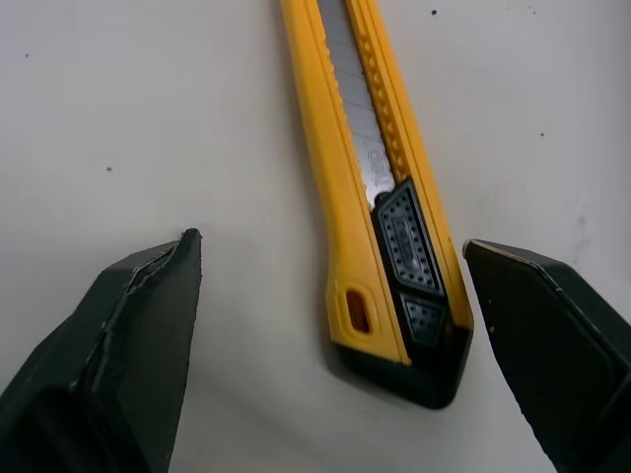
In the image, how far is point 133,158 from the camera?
0.331 ft

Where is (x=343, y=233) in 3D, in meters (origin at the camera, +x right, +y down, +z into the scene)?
(0.006, -0.001, 0.093)

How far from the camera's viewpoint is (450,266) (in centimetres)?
9.7

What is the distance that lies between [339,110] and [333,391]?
0.071 m

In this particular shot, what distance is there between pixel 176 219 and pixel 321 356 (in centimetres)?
5.0

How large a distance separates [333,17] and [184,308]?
93mm

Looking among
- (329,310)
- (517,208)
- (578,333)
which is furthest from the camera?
(517,208)

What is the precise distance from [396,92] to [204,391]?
0.303ft

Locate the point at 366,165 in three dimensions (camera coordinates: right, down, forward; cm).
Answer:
(1.3, -1.9, 10.3)

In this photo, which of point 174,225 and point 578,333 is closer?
point 578,333

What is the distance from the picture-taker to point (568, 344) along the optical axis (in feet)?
0.206

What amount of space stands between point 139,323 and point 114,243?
0.129 ft

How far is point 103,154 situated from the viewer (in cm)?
10.0

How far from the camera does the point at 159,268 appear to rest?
0.073 meters

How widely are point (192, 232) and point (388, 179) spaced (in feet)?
0.173

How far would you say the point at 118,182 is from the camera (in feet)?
0.323

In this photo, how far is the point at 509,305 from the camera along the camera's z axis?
7.9cm

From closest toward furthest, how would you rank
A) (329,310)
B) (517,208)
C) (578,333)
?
(578,333) < (329,310) < (517,208)

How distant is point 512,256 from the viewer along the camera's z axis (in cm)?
7.9

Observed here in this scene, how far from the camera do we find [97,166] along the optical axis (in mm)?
99

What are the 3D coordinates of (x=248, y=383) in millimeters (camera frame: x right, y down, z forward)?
(-16, 35, 90)

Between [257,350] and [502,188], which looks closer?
[257,350]
